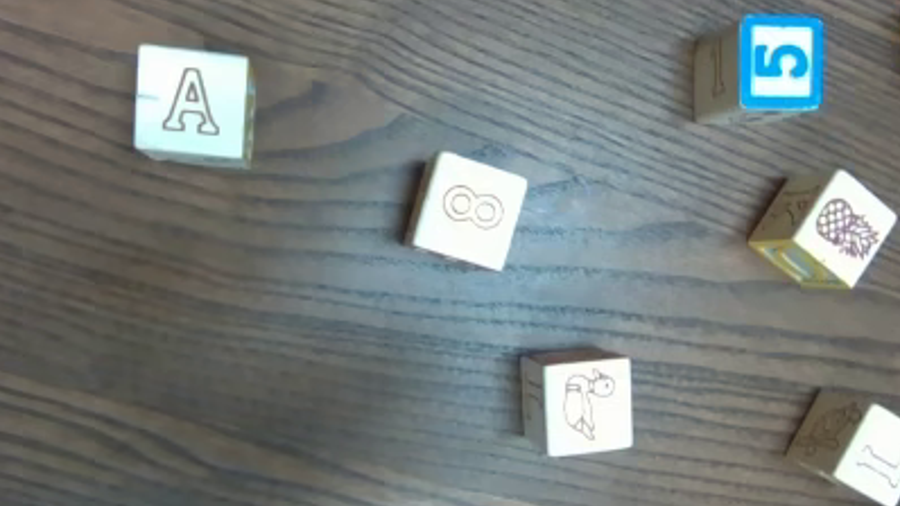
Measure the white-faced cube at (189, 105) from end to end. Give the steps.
True size: about 3.2 cm
Edge pixels: (135, 102), (253, 110)
Size in the image = sqrt((253 - 135)^2 + (110 - 102)^2) = 118 px
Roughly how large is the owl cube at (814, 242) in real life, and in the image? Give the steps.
True size: about 3.9 cm
Edge pixels: (791, 276), (857, 181)
Size in the image = sqrt((857 - 791)^2 + (276 - 181)^2) = 116 px
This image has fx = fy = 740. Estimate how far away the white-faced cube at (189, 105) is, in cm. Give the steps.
Distance = focal length * true size / size in the image = 740 * 3.2 / 118 = 20.1 cm
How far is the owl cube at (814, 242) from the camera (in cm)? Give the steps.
Distance = focal length * true size / size in the image = 740 * 3.9 / 116 = 24.9 cm
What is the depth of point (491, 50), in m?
0.25
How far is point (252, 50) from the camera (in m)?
0.24
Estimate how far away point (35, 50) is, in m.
0.23
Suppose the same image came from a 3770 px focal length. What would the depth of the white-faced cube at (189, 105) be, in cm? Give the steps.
Distance = focal length * true size / size in the image = 3770 * 3.2 / 118 = 102.2 cm
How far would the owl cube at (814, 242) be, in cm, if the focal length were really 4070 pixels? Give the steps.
Distance = focal length * true size / size in the image = 4070 * 3.9 / 116 = 136.8 cm
